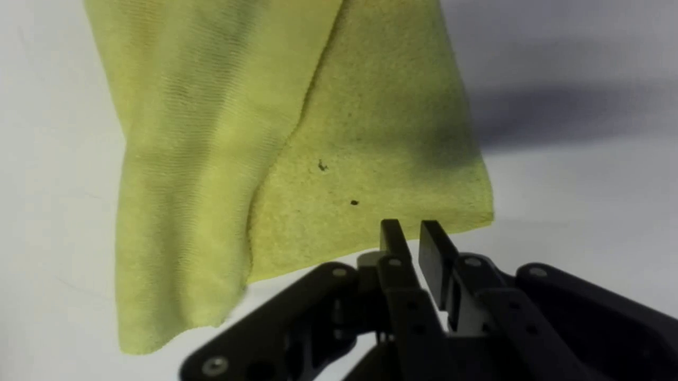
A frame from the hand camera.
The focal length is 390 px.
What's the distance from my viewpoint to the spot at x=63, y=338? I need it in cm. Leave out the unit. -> 30.4
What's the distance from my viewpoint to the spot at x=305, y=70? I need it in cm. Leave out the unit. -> 18.3
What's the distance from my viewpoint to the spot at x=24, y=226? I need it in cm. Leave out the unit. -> 26.4
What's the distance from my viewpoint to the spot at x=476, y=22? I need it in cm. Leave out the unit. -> 17.2
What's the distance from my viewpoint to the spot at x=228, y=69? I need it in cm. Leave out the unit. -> 18.0
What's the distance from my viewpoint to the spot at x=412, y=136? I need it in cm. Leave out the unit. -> 19.2
